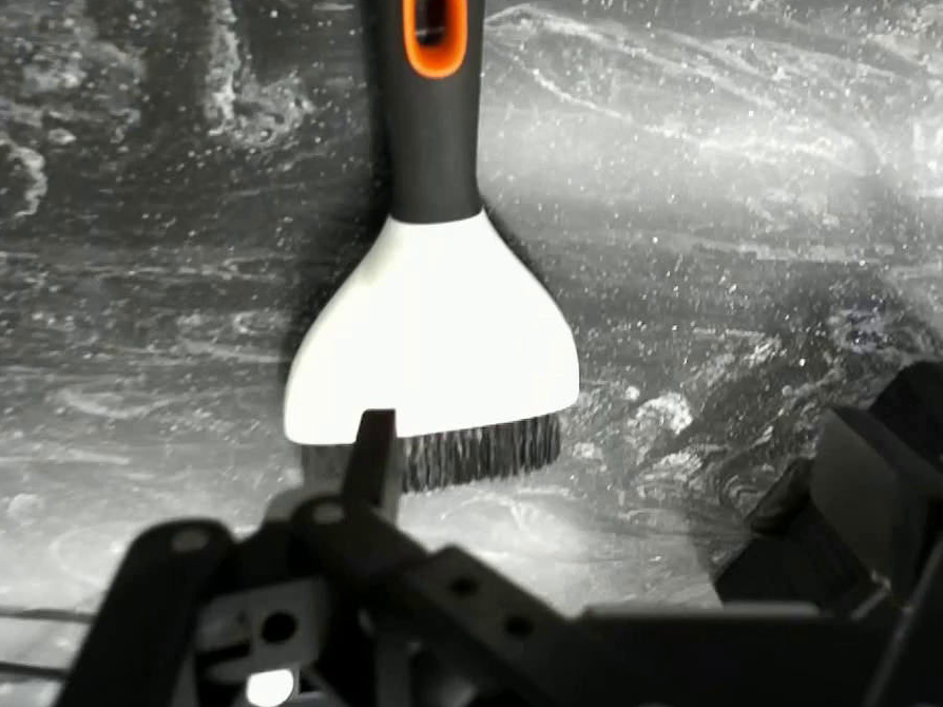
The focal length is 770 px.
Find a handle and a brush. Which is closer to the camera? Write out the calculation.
Handle: at (427, 195), depth ≈ 29.5 cm
Brush: at (437, 343), depth ≈ 34.0 cm
Depths: 29.5 < 34.0
Answer: handle
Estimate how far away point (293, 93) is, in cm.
27.6
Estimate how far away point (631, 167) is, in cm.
32.5
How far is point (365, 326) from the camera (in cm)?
33.2
